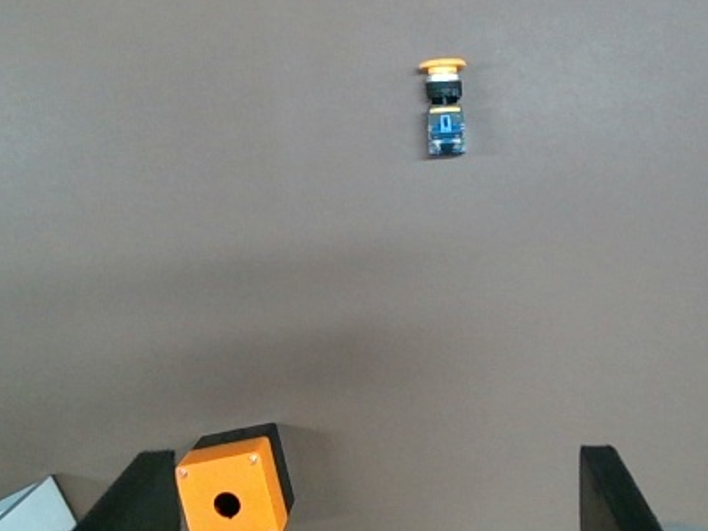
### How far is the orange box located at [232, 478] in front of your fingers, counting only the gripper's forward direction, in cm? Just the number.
36.8

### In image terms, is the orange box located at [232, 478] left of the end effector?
yep

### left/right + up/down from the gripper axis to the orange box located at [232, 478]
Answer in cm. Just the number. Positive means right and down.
(-14.0, 20.0)

